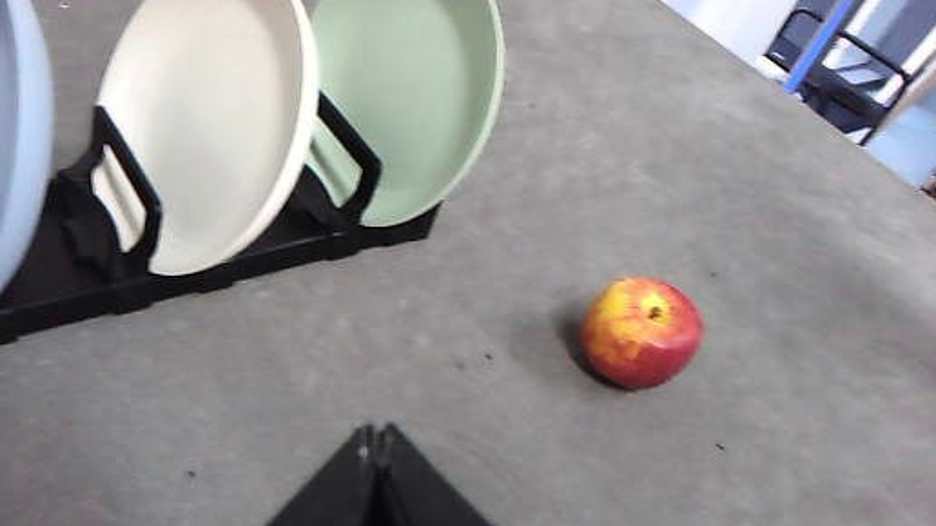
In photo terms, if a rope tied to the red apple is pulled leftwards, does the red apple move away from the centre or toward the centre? Toward the centre
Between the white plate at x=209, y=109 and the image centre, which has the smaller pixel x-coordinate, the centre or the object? The object
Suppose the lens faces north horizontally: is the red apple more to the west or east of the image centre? East
